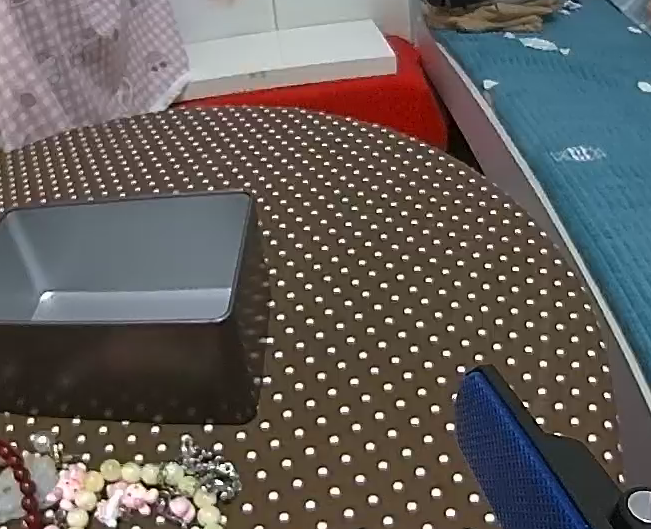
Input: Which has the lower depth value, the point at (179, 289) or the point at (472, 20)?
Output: the point at (179, 289)
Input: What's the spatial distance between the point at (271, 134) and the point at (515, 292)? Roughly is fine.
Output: approx. 0.25 metres
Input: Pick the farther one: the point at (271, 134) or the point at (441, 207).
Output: the point at (271, 134)
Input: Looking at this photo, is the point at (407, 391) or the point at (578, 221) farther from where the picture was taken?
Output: the point at (578, 221)
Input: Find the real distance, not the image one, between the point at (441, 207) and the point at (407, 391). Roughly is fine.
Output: approx. 0.15 metres
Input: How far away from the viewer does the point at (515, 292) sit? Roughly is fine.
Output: approx. 0.34 metres
